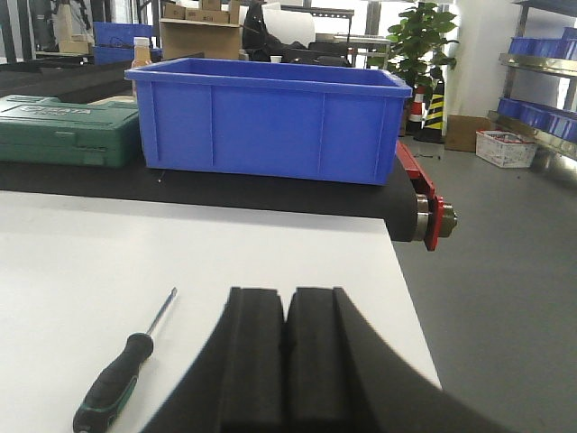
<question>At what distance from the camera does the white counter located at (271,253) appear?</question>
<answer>0.632m</answer>
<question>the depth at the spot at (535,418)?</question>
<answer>1.336m</answer>
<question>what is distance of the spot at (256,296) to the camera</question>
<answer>0.109m</answer>
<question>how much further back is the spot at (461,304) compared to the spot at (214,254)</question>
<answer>1.237m</answer>
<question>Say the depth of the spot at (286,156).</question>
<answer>0.789m</answer>
